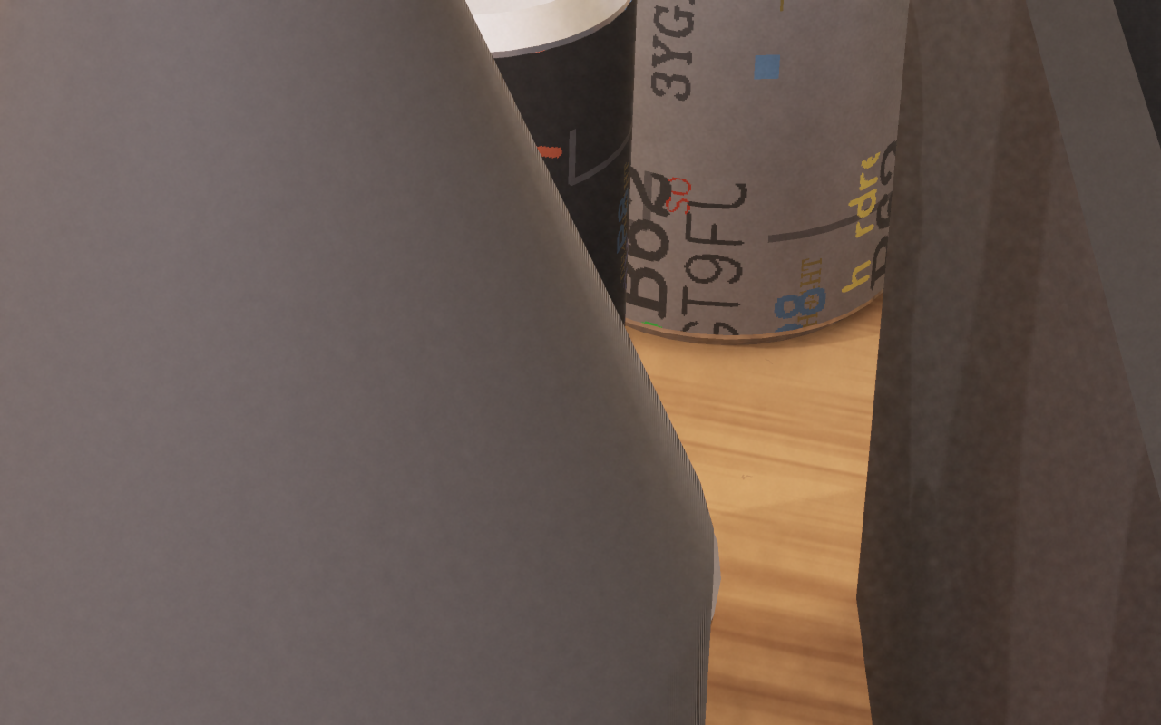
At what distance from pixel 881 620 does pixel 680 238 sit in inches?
4.53

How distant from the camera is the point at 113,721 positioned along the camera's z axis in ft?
0.75

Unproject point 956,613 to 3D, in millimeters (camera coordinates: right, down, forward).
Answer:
(51, 34, 431)

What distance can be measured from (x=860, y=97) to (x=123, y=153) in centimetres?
39.1

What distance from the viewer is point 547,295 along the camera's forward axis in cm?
23.7

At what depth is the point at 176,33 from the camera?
0.22 meters

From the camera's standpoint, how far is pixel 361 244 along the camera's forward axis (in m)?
0.22

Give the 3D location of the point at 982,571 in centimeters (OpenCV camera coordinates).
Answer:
(5.1, 2.7, 40.7)

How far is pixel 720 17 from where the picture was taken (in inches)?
22.94

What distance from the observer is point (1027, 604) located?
37.1 cm

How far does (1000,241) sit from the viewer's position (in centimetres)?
39.7

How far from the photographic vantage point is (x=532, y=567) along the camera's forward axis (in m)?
0.23

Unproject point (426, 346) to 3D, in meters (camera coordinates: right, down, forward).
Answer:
(-0.011, -0.001, 0.227)

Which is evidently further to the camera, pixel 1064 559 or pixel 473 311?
pixel 1064 559

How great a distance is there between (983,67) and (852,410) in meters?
0.20

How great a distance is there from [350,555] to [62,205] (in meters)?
0.03

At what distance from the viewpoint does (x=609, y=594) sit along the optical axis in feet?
0.79

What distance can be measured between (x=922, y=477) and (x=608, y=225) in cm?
6.1

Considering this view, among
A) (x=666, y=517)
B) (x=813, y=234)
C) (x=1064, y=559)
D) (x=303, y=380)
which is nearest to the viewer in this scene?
(x=303, y=380)

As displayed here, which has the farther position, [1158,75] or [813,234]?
[813,234]

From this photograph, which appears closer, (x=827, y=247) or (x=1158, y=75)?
(x=1158, y=75)

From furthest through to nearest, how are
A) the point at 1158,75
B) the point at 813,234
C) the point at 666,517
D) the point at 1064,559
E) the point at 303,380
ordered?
the point at 813,234 → the point at 1158,75 → the point at 1064,559 → the point at 666,517 → the point at 303,380

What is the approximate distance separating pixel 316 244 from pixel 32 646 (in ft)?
0.12
